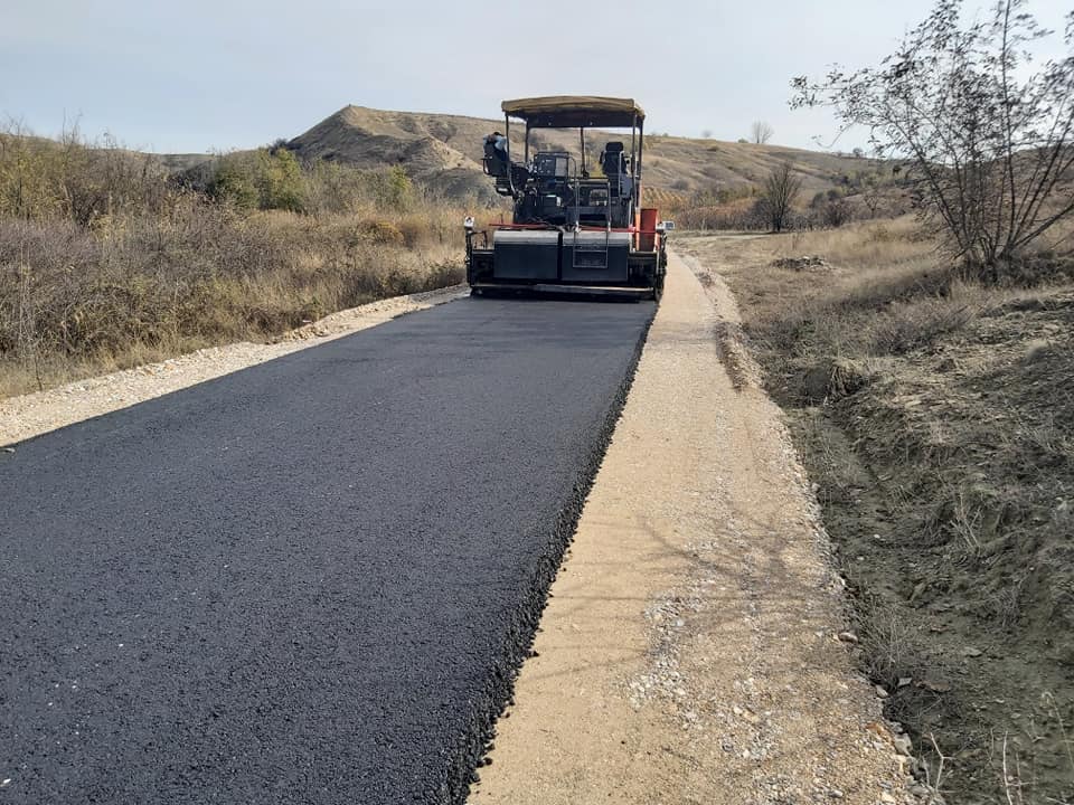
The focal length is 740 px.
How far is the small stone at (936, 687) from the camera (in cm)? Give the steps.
Endpoints: (920, 681), (950, 690)
Real size ≈ 11.0 cm
Apparent size = √((950 − 920)² + (690 − 681)²) = 31 px
Depth = focal length × real size / apparent size = 740 × 11.0 / 31 = 262.6 cm
